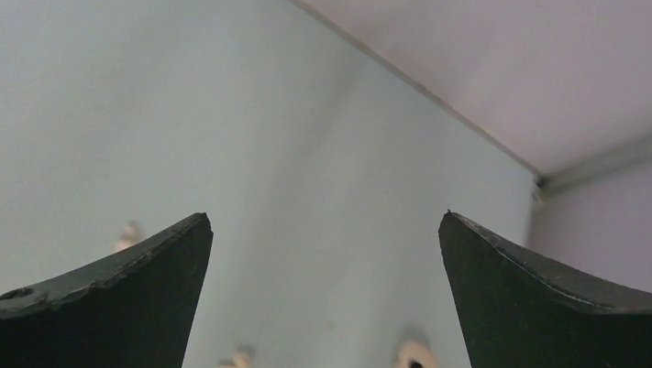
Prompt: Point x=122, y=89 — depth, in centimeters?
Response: 42.9

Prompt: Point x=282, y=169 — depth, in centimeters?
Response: 47.3

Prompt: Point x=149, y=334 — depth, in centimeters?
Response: 9.9

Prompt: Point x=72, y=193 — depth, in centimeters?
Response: 37.7

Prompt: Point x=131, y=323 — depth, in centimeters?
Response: 9.0

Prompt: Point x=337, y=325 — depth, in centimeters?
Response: 43.3

